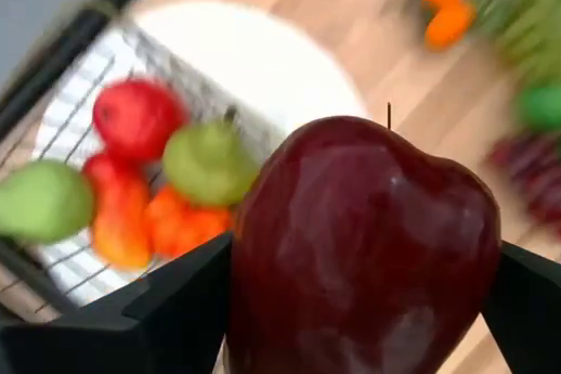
If the photo were mistakenly rotated 180 degrees and then flipped top-to-bottom, which side of centre would the glossy dark red toy apple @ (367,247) be on, right or left? -> left
If the glossy dark red toy apple were packed so it is in the same image column as the green pear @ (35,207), would that mean pushing it right? -> no
Suppose the green pear and a cup placed at the exact middle of the image trade positions. Which way does the green pear travel, right or left? -> right
Suppose a radar at the camera lens pinged once. Would the echo off the green pear arrive after the echo off the glossy dark red toy apple? -> yes
In a nearest-first ordering of the green pear and the glossy dark red toy apple by distance from the camera, would placing the glossy dark red toy apple second be correct or wrong? -> wrong
